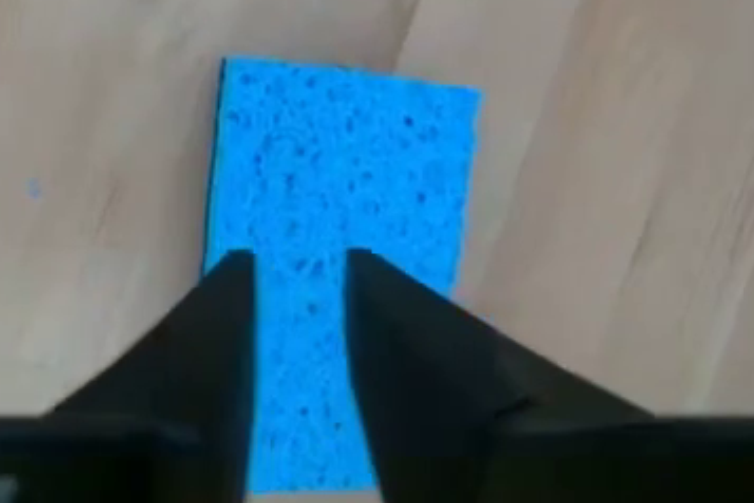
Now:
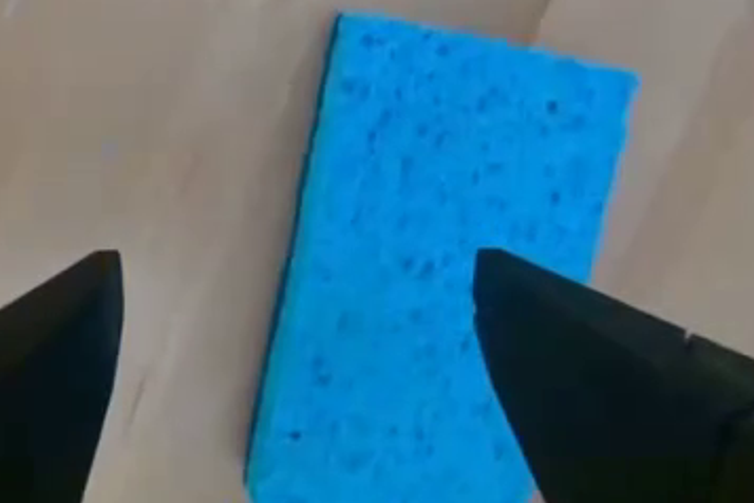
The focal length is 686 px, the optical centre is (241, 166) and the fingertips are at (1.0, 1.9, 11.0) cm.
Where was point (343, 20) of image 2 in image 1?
[226, 63]
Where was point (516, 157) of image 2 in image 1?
[383, 167]
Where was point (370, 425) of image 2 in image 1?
[283, 408]
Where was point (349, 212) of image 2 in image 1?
[245, 224]
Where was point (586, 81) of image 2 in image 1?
[435, 99]
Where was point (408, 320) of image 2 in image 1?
[306, 312]
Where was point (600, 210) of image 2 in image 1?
[461, 205]
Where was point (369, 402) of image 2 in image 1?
[281, 387]
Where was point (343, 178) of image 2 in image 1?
[237, 196]
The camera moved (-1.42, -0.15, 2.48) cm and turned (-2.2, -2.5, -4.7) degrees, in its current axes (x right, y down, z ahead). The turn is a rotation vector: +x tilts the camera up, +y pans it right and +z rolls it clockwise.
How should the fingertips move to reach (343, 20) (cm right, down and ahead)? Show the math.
Match in image 1: (226, 63)
Lens distortion: small
With the camera's turn undone = (226, 63) rotated by (2.2, 2.5, 4.7) degrees = (266, 36)
Disparity in x = 266 - 343 = -77 px
Pixels from centre = 266 - 241 = 25 px
Depth = (focal length * move right - pixels from centre * move ahead) / disparity = (686 * (-1.42) - 25 * 2.48) / (-77) = (-974.12 - 62) / (-77) = -1036.12 / (-77) = 13.5 cm
Right of the camera = (x - centre x) * depth / focal length = (343 - 241) * 13.5 / 686 = 2.0 cm
Down from the camera = (y - centre y) * depth / focal length = (20 - 166) * 13.5 / 686 = -2.9 cm
Offset = (right, down, depth) - fingertips = (2.0, -2.9, 13.5) - (1.0, 1.9, 11.0) = (1.0, -4.8, 2.5) cm
Would the fingertips close on that exact spot? no
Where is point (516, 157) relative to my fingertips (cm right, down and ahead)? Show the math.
Match in image 1: (383, 167)
Lens distortion: small
With the camera's turn undone = (383, 167) rotated by (2.2, 2.5, 4.7) degrees = (415, 154)
Disparity in x = 415 - 516 = -101 px
Pixels from centre = 415 - 241 = 174 px
Depth = (focal length * move right - pixels from centre * move ahead) / disparity = (686 * (-1.42) - 174 * 2.48) / (-101) = (-974.12 - 431.52) / (-101) = -1405.64 / (-101) = 13.9 cm
Right of the camera = (x - centre x) * depth / focal length = (516 - 241) * 13.9 / 686 = 5.6 cm
Down from the camera = (y - centre y) * depth / focal length = (157 - 166) * 13.9 / 686 = -0.2 cm
Offset = (right, down, depth) - fingertips = (5.6, -0.2, 13.9) - (1.0, 1.9, 11.0) = (4.6, -2.1, 2.9) cm
Would the fingertips close on that exact spot? no
